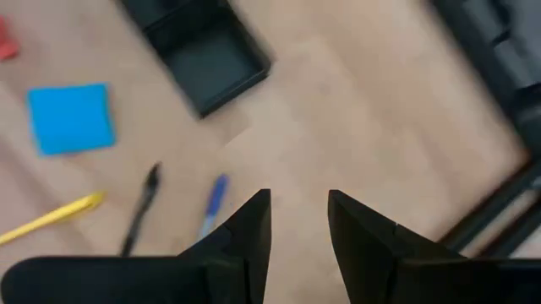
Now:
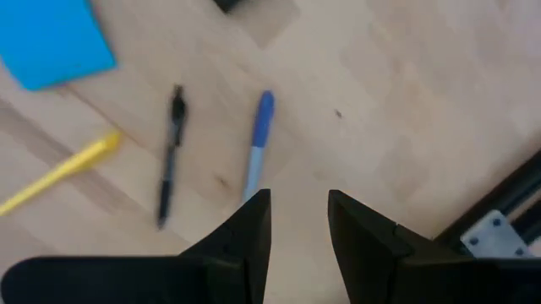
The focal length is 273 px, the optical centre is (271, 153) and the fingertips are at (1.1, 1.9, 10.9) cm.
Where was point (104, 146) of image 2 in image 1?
[90, 200]
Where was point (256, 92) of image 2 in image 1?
[215, 175]
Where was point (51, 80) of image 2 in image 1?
[63, 149]
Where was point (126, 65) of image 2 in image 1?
[121, 144]
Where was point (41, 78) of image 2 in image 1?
[56, 147]
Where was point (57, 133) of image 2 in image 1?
[55, 188]
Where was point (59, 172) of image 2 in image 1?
[46, 218]
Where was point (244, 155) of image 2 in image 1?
[197, 222]
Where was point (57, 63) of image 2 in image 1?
[70, 139]
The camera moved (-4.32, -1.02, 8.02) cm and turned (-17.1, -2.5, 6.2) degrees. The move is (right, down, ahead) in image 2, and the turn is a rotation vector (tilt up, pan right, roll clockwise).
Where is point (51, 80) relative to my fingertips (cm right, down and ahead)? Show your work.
Same point in image 1: (63, 149)
Lens distortion: small
Corrected for the turn = (63, 149) rotated by (17.1, 2.5, -6.2) degrees = (70, 89)
Parallax in x = 70 - 51 = 19 px
Pixels from centre = 70 - 271 = -201 px
Depth = (focal length × move right - pixels from centre × move ahead) / parallax = (273 × (-4.32) - (-201) × 8.02) / 19 = (-1179.36 - (-1612.02)) / 19 = 432.66 / 19 = 22.8 cm
Right of the camera ≈ -18.7 cm
Down from the camera ≈ -6.2 cm
Offset = (right, down, depth) - fingertips = (-18.7, -6.2, 22.8) - (1.1, 1.9, 10.9) = (-19.8, -8.1, 11.9) cm
Would the fingertips close on that exact spot? no
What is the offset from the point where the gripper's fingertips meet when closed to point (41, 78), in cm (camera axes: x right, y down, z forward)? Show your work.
Same point in image 1: (56, 147)
Lens distortion: small
Corrected for the turn = (56, 147) rotated by (17.1, 2.5, -6.2) degrees = (63, 88)
Parallax in x = 63 - 41 = 22 px
Pixels from centre = 63 - 271 = -208 px
Depth = (focal length × move right - pixels from centre × move ahead) / parallax = (273 × (-4.32) - (-208) × 8.02) / 22 = (-1179.36 - (-1668.16)) / 22 = 488.8 / 22 = 22.2 cm
Right of the camera ≈ -19.0 cm
Down from the camera ≈ -6.2 cm
Offset = (right, down, depth) - fingertips = (-19.0, -6.2, 22.2) - (1.1, 1.9, 10.9) = (-20.1, -8.1, 11.3) cm
Would the fingertips close on that exact spot? no
